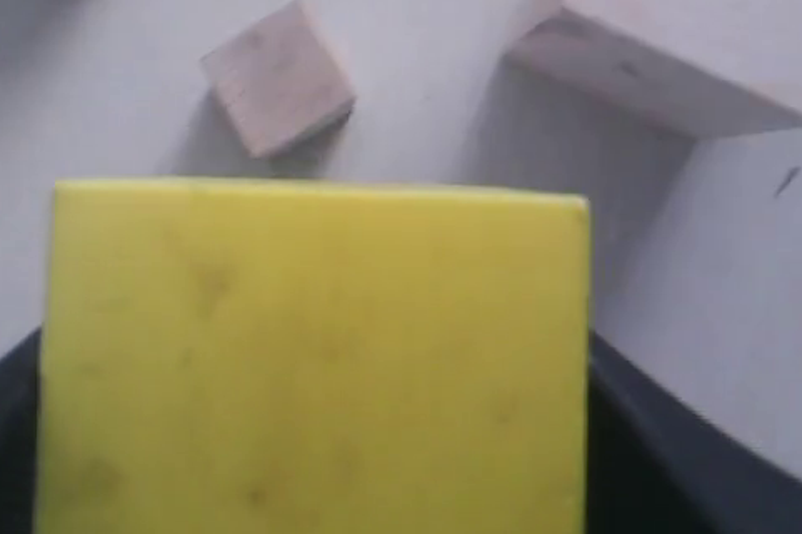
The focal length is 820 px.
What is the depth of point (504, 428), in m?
0.08
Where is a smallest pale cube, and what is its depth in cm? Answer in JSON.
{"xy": [279, 82], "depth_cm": 26.7}
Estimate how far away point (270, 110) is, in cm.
26.6
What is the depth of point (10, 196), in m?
0.30
